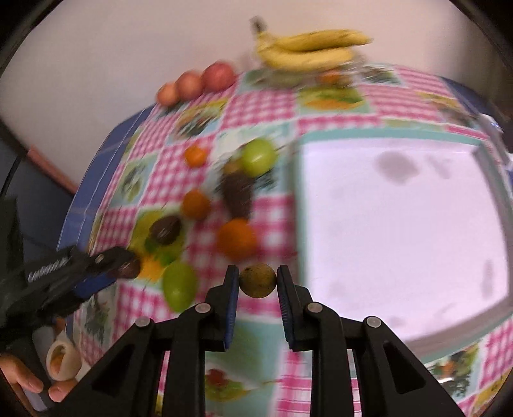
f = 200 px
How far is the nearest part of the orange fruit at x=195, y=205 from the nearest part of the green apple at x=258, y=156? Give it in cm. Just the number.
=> 5
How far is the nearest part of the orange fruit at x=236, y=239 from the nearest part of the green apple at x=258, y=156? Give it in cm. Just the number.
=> 6
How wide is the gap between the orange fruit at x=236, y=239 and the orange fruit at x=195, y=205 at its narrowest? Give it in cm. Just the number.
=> 4
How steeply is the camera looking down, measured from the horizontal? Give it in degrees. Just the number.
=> 58
